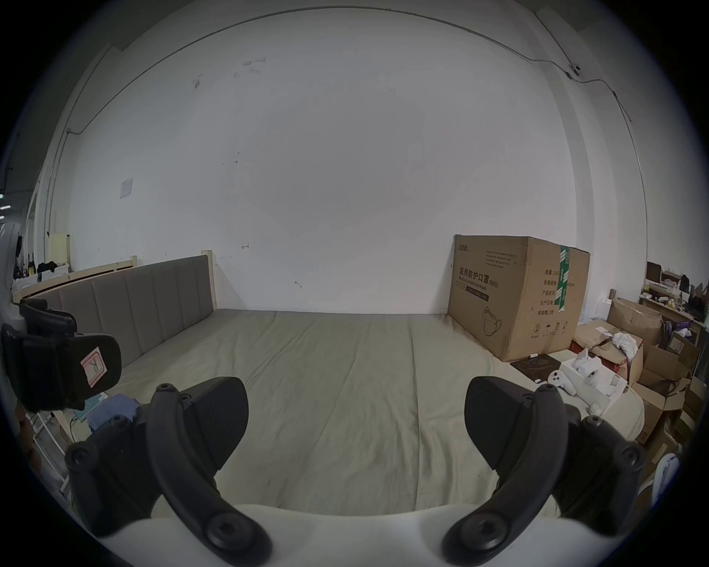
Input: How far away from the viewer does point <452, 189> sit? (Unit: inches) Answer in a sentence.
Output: The camera is separated from point <452, 189> by 42.7 in.
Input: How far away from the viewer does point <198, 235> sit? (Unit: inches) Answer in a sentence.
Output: The camera is separated from point <198, 235> by 43.1 in.
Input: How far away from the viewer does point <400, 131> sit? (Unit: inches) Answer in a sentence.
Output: The camera is separated from point <400, 131> by 39.5 in.
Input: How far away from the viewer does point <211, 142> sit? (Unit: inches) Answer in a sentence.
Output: The camera is separated from point <211, 142> by 38.0 in.
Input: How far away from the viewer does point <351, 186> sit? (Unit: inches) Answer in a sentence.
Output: The camera is separated from point <351, 186> by 42.5 in.
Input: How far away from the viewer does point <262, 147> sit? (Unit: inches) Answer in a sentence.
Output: The camera is separated from point <262, 147> by 39.5 in.
